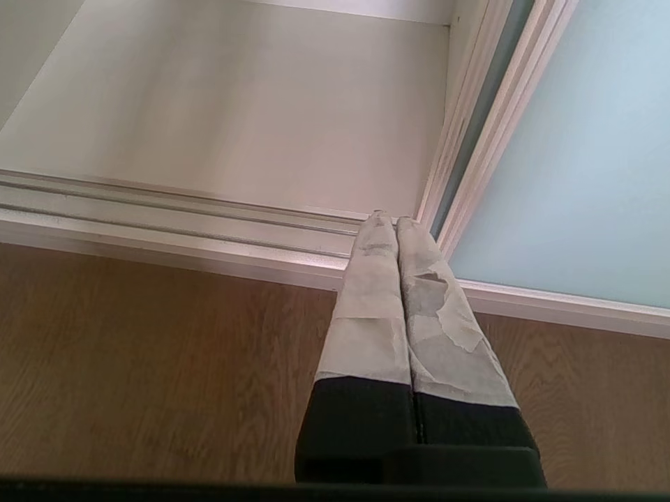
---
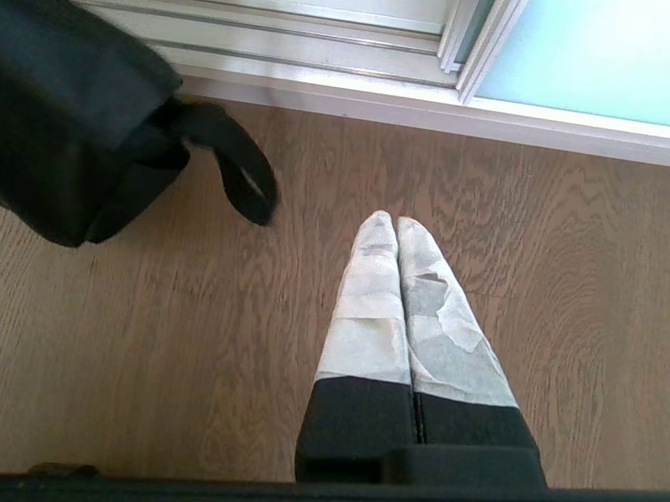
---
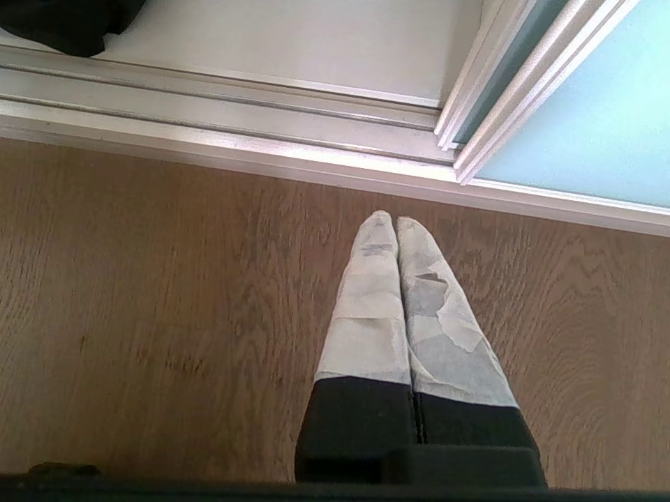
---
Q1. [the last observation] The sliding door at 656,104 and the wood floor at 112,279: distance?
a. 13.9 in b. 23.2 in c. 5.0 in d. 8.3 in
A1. b.

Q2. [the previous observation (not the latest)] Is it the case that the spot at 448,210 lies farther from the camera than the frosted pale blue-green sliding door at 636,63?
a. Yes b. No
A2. a.

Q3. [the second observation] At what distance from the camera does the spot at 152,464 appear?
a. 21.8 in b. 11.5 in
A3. a.

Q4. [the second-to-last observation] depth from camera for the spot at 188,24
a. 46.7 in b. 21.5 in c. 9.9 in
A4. b.

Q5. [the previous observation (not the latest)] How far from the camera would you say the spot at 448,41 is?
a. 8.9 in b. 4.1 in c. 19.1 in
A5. c.

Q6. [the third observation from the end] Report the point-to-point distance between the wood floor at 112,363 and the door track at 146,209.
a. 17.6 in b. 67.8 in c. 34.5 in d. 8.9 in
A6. d.

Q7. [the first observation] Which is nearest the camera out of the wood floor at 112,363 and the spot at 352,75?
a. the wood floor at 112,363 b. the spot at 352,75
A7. a.

